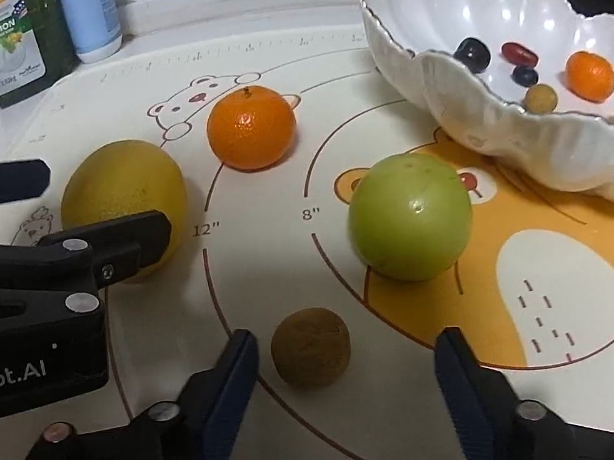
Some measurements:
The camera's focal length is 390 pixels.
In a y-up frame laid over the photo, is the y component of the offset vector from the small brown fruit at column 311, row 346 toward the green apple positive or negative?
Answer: Positive.
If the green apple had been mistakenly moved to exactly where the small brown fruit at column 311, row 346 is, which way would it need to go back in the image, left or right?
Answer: Right.
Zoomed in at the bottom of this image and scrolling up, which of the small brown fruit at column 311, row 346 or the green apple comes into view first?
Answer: The small brown fruit.
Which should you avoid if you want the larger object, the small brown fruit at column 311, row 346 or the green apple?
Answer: The small brown fruit.
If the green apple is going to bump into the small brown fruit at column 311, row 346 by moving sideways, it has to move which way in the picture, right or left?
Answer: Left.
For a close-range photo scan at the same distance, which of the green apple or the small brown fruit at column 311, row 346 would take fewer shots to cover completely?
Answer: The small brown fruit.
